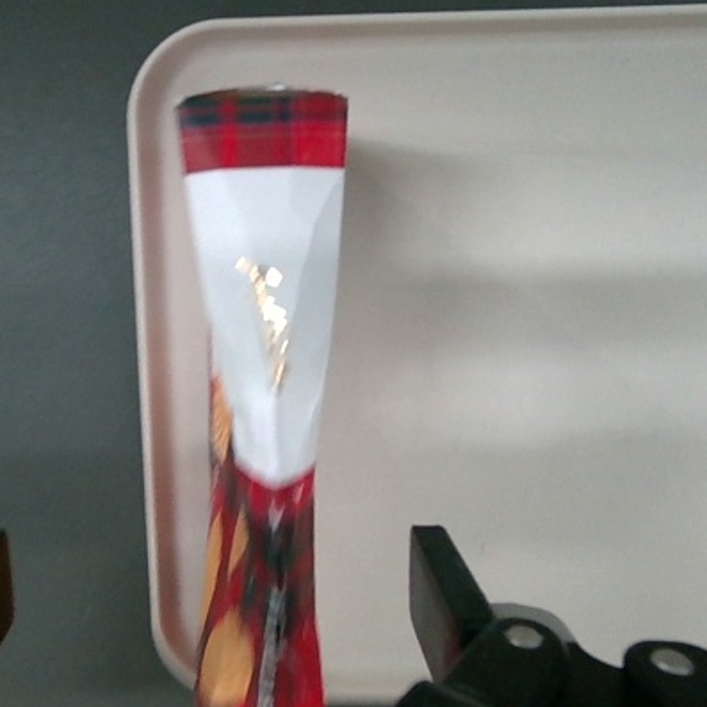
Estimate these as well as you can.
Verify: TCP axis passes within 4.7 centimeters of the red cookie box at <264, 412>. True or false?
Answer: true
